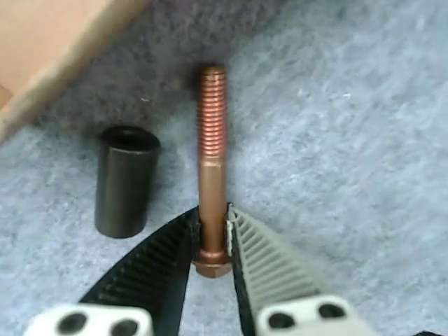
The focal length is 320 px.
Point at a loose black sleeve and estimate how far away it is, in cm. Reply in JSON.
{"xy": [126, 182], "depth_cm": 9.7}
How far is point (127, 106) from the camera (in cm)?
10.1
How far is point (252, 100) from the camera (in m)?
0.102
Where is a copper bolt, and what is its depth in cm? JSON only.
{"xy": [211, 140], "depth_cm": 10.1}
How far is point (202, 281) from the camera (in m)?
0.143
